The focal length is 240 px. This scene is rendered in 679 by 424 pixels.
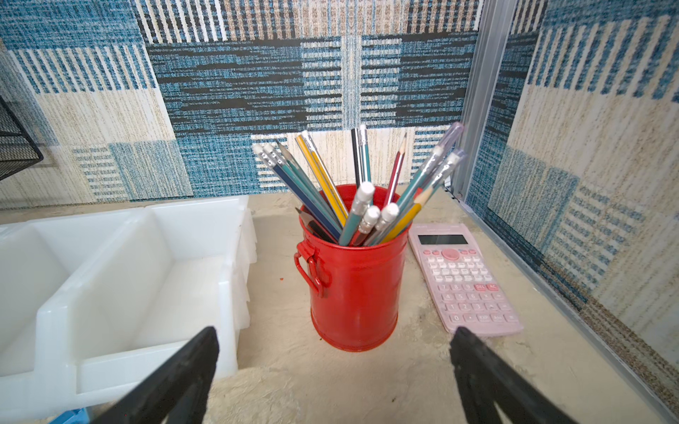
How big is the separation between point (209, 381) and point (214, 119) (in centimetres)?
45.6

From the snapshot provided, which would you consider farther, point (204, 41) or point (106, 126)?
point (106, 126)

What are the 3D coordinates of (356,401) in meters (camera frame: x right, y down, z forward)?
(0.017, 0.142, 0.188)

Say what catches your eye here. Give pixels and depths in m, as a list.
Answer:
- containers (58, 312): 0.169 m
- pink calculator (464, 279): 0.267 m
- red pencil cup (354, 293): 0.182 m

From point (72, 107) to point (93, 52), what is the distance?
106 mm

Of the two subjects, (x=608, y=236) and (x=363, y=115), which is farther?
(x=363, y=115)

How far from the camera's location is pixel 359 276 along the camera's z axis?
0.173 m

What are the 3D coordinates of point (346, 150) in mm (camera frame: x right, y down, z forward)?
(21, -113, 488)

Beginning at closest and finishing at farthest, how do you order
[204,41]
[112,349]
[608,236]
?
[112,349] → [608,236] → [204,41]

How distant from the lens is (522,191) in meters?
0.365

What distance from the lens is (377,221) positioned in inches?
5.19

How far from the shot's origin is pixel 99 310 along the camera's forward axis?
190mm

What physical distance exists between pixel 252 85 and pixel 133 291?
1.130 feet

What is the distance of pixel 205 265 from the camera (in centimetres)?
30.9

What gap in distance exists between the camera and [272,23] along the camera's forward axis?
0.384 metres

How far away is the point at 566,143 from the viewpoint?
0.294 metres

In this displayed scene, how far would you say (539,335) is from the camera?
22.7 cm

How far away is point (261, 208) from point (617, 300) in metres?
0.478
